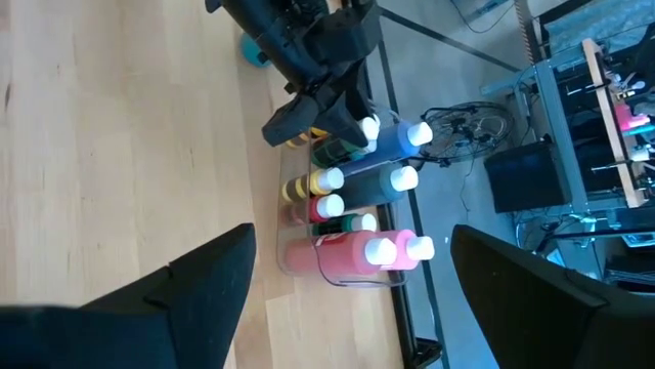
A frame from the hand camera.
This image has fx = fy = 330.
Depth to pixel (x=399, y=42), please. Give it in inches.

92.0in

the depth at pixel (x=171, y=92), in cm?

40.7cm

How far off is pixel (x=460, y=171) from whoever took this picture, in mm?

2444mm

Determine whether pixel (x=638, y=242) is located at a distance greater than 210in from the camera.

Nope

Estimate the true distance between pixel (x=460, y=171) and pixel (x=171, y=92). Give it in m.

2.355m

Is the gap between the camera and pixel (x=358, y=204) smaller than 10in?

Nope

